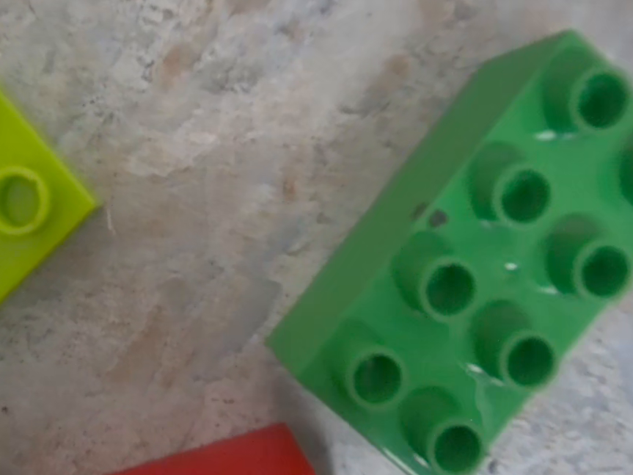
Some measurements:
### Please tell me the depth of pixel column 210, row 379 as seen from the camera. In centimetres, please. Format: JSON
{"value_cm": 9.1}

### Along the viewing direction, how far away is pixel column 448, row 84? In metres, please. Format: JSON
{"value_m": 0.100}

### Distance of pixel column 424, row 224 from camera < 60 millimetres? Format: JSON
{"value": false}

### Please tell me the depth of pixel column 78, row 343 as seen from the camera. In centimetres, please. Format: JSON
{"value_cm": 8.2}

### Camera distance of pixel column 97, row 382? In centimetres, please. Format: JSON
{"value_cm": 8.4}

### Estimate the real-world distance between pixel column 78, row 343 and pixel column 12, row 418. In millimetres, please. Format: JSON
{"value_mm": 18}

